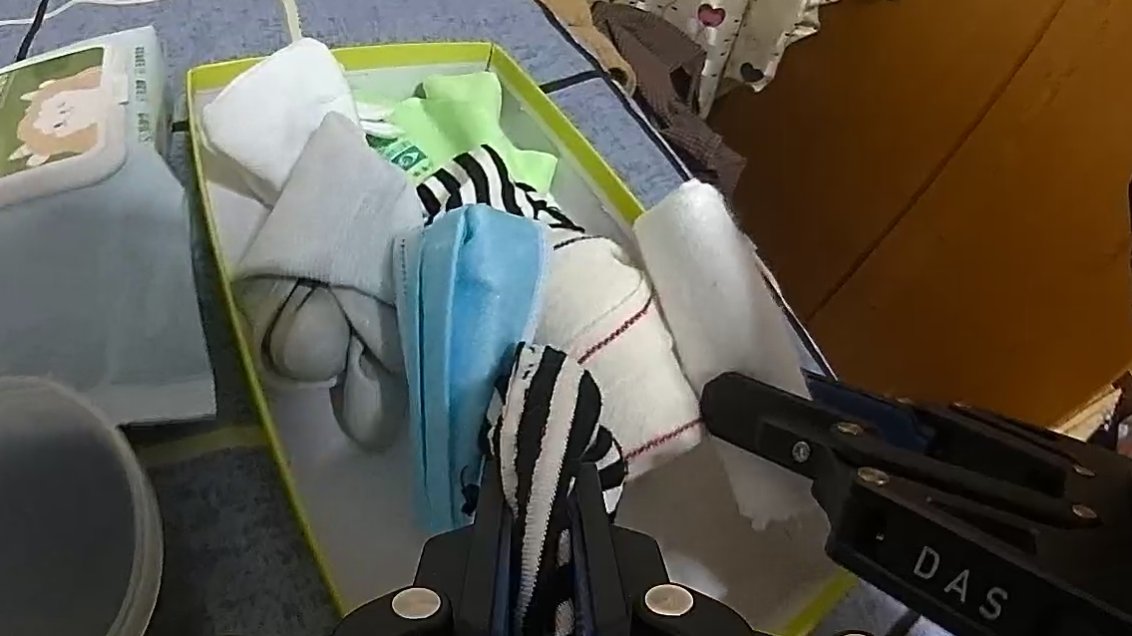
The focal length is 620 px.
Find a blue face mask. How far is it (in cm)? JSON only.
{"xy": [473, 275], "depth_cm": 13.6}
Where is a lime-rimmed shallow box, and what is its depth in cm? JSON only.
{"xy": [350, 495], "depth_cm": 16.5}
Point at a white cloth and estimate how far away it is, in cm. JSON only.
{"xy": [262, 123], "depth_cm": 19.2}
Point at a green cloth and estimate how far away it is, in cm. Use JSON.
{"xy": [450, 118], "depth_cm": 25.9}
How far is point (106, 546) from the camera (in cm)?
9.4
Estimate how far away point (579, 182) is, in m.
0.258
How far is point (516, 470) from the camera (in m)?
0.106
